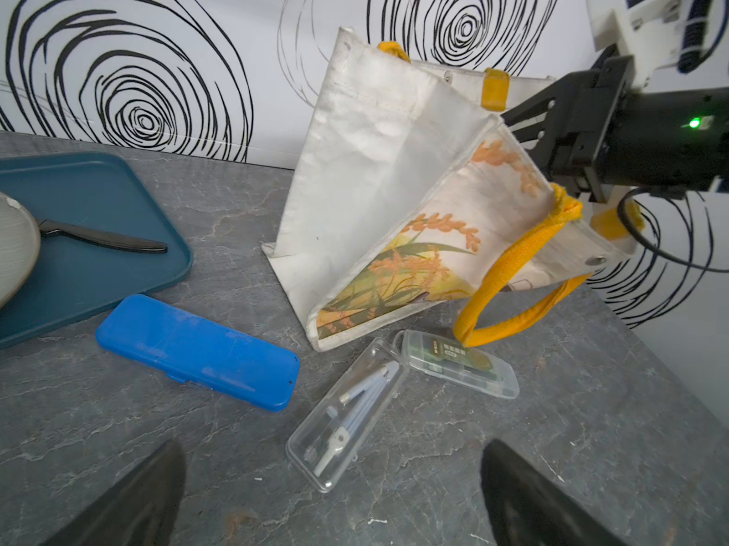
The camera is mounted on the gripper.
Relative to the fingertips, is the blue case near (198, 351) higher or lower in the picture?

The blue case near (198, 351) is higher in the picture.

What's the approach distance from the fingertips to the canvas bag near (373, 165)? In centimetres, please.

Still 20.9 centimetres.

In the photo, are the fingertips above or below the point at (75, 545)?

In the photo, the fingertips are above the point at (75, 545).

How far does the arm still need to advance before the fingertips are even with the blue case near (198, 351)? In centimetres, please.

Roughly 13.4 centimetres.

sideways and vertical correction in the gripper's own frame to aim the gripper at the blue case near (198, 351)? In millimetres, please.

Go 111 millimetres left and 76 millimetres down.

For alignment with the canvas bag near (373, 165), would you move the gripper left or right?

Looks like right.

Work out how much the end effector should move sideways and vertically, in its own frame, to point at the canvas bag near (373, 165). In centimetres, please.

Go 3.3 centimetres right and 4.9 centimetres up.

